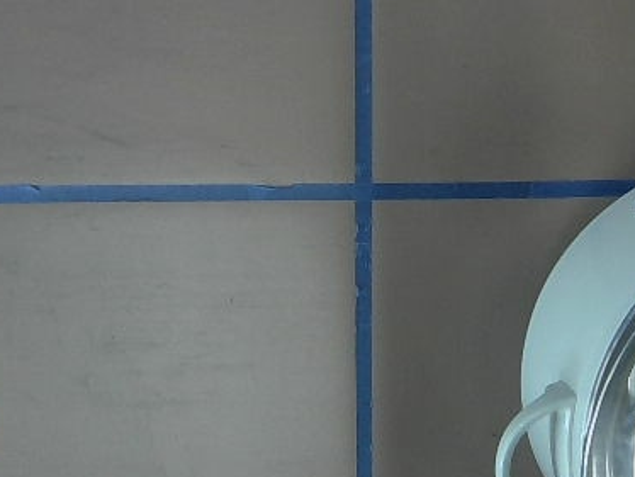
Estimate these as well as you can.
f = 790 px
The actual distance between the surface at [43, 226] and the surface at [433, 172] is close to 231 millimeters.
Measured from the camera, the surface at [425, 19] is 445 millimeters away.
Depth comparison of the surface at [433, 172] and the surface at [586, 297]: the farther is the surface at [433, 172].
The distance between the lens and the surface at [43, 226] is 471 millimeters.
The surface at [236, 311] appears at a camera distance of 474 millimeters.
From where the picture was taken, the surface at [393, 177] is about 459 millimeters away.
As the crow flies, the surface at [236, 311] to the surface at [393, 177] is 123 millimeters.
